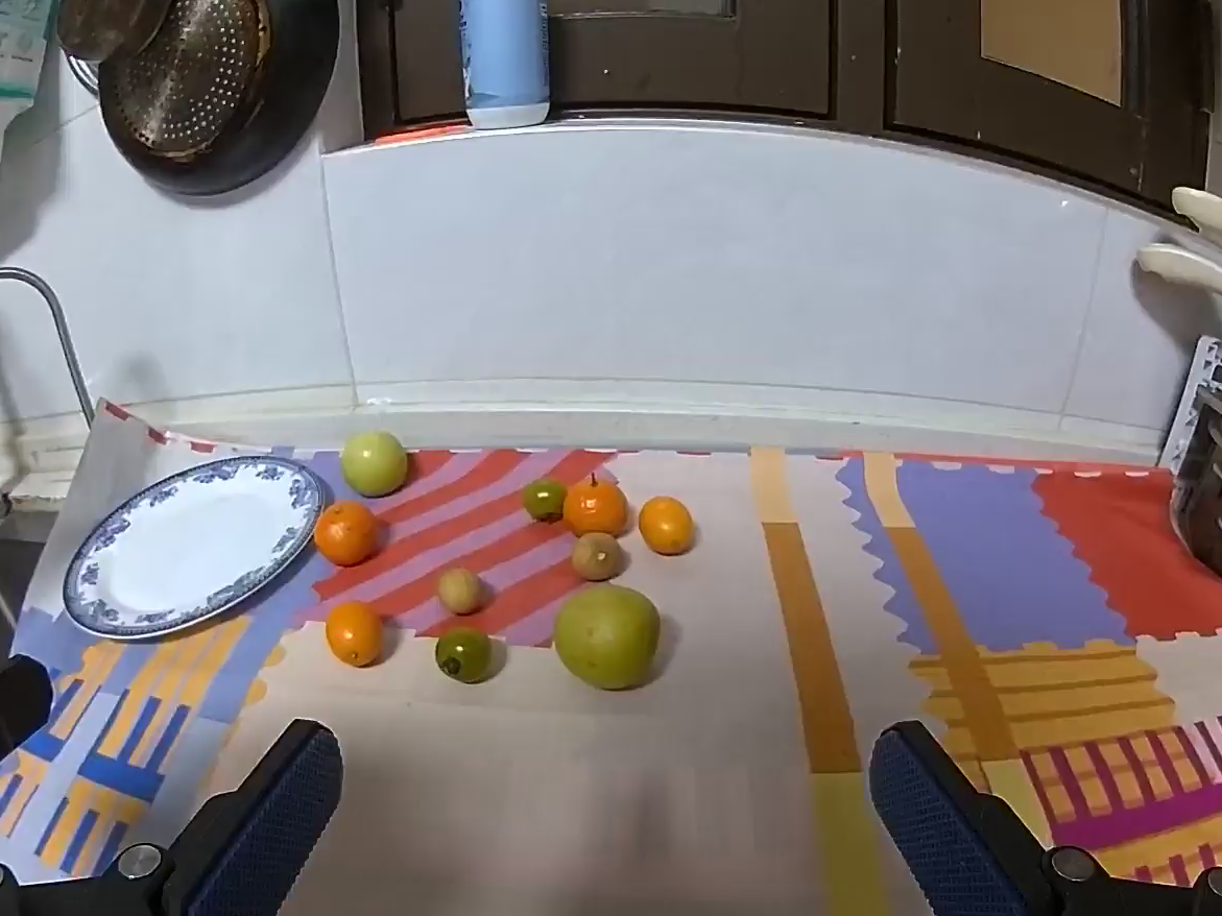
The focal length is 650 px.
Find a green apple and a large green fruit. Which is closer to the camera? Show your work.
Green apple: pixel (374, 458), depth ≈ 43.1 cm
Large green fruit: pixel (605, 627), depth ≈ 28.4 cm
Depths: 28.4 < 43.1
Closer to the camera: large green fruit
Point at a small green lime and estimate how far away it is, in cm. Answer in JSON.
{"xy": [460, 651], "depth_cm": 29.5}
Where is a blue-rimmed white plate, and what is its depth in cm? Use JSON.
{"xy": [206, 537], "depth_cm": 40.7}
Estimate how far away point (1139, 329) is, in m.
0.375
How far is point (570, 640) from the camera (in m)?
0.291
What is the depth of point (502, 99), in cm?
35.2
